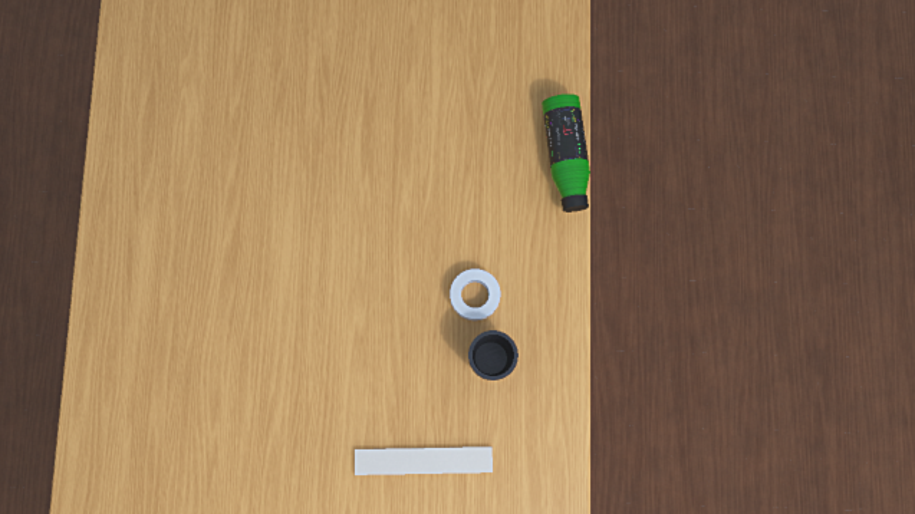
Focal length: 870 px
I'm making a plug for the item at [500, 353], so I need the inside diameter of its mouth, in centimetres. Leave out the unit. 4
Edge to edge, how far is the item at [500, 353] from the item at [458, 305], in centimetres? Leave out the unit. 2
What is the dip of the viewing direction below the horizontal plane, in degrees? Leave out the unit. 80
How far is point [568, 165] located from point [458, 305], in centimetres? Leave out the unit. 20
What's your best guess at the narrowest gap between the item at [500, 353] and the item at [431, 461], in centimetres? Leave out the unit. 7
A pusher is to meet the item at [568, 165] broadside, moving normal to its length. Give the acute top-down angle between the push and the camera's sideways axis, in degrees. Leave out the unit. 10
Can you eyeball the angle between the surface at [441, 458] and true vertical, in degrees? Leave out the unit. 90
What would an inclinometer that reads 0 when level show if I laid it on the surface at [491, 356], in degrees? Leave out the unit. 0
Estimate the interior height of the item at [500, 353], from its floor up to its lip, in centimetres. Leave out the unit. 5
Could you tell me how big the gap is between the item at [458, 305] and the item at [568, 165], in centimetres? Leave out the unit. 11
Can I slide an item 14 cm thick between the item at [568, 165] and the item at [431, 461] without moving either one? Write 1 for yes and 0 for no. 1
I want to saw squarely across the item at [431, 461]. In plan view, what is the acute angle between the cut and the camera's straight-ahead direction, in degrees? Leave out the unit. 1
